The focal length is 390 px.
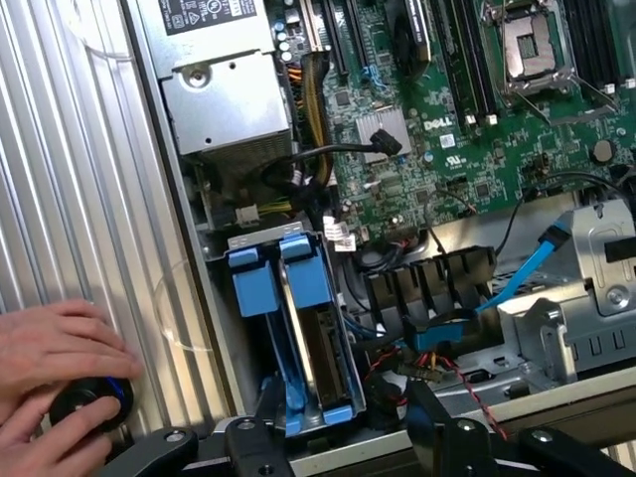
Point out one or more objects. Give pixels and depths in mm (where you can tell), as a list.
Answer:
- blue SATA cable [527,264]
- drive cage [343,327]: 242 mm
- black knob [97,389]: 343 mm

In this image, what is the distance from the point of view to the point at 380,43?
0.36 metres

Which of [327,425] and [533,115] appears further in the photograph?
[533,115]

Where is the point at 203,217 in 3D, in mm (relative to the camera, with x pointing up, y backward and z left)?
(16, -237, 69)

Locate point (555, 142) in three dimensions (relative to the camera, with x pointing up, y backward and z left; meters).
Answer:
(0.097, -0.374, -0.230)

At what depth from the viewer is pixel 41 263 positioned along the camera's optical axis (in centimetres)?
37.9

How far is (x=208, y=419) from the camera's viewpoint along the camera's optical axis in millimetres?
392

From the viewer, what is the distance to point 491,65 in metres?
0.37

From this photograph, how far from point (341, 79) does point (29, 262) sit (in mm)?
350

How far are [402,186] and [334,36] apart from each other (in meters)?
0.15

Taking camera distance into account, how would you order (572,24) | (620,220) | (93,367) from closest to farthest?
(620,220), (93,367), (572,24)

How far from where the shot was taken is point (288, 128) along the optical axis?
0.715 feet

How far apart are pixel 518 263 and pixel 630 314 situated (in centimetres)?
10.6

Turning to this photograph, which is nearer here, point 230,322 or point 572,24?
point 230,322

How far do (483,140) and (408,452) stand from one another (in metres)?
0.28

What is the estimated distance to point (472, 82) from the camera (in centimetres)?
35.1

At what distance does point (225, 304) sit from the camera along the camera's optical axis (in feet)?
0.77

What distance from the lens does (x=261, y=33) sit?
0.21 metres
